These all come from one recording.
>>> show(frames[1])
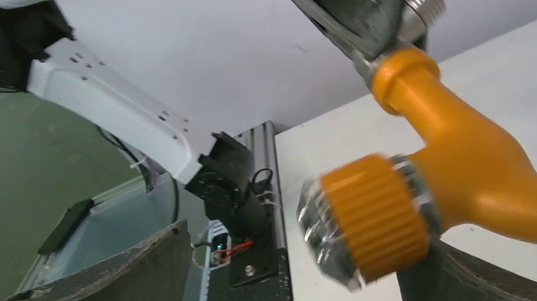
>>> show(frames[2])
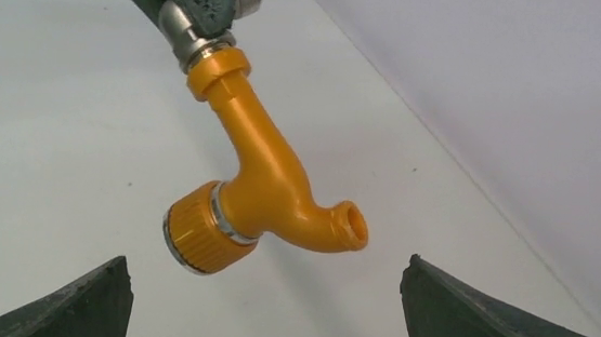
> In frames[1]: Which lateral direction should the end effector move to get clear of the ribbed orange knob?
Left.
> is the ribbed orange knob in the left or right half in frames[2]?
Left.
